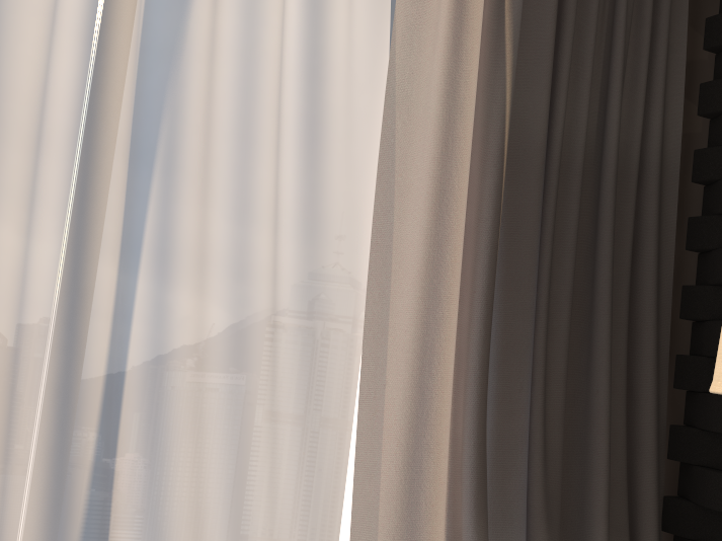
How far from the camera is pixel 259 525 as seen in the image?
2.04 metres

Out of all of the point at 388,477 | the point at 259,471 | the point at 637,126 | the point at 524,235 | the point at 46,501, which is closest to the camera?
the point at 46,501

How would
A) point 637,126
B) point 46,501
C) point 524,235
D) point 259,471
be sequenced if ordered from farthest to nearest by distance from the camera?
1. point 637,126
2. point 524,235
3. point 259,471
4. point 46,501

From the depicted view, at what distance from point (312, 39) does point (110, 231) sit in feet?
2.20

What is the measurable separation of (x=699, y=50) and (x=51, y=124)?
1.90 m

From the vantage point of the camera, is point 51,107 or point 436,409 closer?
point 51,107

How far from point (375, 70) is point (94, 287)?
858 mm

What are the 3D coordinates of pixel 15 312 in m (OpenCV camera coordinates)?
(-0.66, 0.08, 1.80)

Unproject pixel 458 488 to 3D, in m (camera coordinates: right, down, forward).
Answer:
(0.24, 0.55, 2.22)

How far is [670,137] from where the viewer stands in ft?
8.54

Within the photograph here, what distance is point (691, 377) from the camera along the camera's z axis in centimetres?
241

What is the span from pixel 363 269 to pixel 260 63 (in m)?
0.54

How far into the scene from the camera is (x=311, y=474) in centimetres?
213

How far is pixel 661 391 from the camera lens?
8.17 ft

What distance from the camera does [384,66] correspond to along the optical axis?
2227mm

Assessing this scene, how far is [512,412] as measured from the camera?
2260 mm

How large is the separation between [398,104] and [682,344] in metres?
1.13

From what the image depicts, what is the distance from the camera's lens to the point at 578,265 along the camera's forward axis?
2.50 metres

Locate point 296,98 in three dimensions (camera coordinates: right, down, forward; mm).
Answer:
(-152, -409, 2151)

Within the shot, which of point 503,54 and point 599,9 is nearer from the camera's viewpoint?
point 503,54

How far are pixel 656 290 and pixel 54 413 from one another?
161 cm

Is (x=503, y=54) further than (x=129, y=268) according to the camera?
Yes

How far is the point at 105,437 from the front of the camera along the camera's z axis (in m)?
1.86
